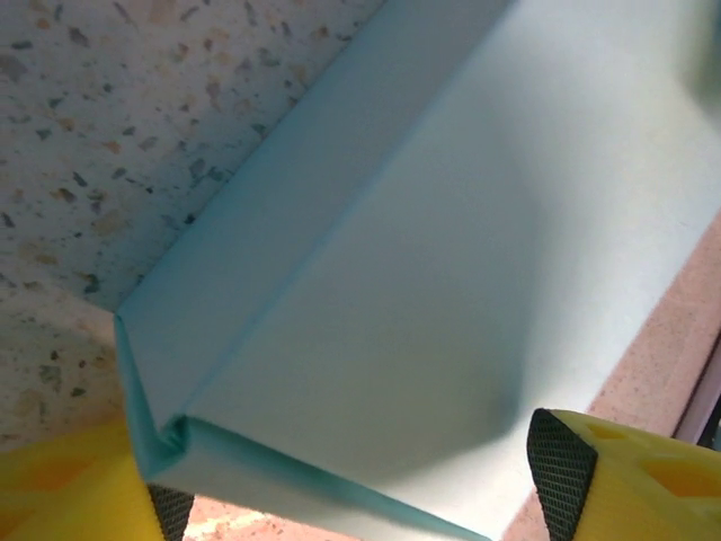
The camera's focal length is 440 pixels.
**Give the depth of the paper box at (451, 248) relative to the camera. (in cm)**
7.2 centimetres from the camera.

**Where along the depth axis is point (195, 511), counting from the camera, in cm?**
About 10.4 centimetres from the camera.

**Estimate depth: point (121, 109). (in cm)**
About 7.1 centimetres.

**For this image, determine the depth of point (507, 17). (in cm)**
Around 6.5 centimetres.

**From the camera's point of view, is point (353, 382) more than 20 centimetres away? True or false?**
false

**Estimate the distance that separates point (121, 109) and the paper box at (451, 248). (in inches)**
Just about 2.3 inches.

